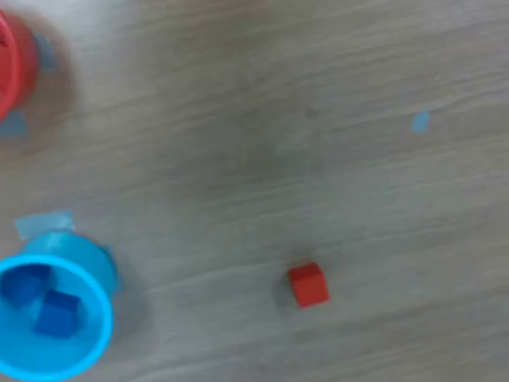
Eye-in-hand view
1. Judging by the image, how wide do you think the small red cube seen at (309, 287) is in centimetres?
It's about 2.8 centimeters across.
2. In the real world, how wide is the blue cube seen at (58, 313) in centimetres?
Just about 2.9 centimeters.
3. The blue cube seen at (58, 313) from the small red cube seen at (309, 287), distance in centimetres?
Around 20.0 centimeters.
4. Depth reading at the pale blue tape scrap seen at (30, 226) in centimetres?
That's 43.7 centimeters.
